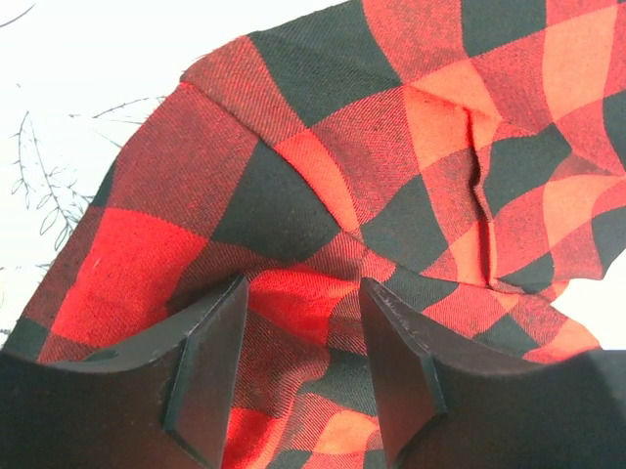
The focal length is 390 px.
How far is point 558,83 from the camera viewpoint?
0.166 meters

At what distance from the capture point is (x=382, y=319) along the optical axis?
10.4cm

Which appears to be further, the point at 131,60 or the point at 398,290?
the point at 398,290

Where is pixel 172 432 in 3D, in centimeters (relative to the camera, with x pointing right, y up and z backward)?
(-2.4, -3.6, -7.0)

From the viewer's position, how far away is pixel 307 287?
0.153 m

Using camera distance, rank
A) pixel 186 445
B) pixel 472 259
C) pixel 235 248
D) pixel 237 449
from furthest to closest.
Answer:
pixel 472 259
pixel 237 449
pixel 235 248
pixel 186 445

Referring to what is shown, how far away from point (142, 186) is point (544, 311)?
0.708 ft

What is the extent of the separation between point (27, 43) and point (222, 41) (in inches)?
2.01

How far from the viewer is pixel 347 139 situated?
14.1 cm

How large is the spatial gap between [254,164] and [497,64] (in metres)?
0.107

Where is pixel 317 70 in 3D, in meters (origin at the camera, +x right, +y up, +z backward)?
(0.004, 0.056, -0.128)

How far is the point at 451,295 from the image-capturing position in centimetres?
18.8

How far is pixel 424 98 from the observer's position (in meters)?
0.147

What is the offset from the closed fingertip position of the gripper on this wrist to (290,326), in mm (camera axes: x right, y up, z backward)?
(-5, -18, -8)

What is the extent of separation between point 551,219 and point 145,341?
20.2 centimetres

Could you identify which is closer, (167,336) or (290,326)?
(167,336)

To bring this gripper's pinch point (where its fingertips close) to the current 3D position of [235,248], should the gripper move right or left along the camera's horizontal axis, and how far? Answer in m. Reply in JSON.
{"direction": "left", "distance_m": 0.023}

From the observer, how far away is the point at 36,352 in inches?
4.83

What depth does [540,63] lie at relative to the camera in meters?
0.158

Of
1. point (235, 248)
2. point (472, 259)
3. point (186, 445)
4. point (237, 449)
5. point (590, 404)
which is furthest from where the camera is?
point (472, 259)

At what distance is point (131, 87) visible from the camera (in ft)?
0.367

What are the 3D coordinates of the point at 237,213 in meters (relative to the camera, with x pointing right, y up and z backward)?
(-0.023, 0.008, -0.129)

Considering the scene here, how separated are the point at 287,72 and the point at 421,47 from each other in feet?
0.171

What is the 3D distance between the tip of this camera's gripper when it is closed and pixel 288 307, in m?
0.013

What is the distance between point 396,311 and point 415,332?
1.5cm

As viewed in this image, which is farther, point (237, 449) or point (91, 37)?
point (237, 449)

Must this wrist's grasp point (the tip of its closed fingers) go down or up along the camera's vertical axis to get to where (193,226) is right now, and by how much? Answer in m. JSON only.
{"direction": "up", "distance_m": 0.022}
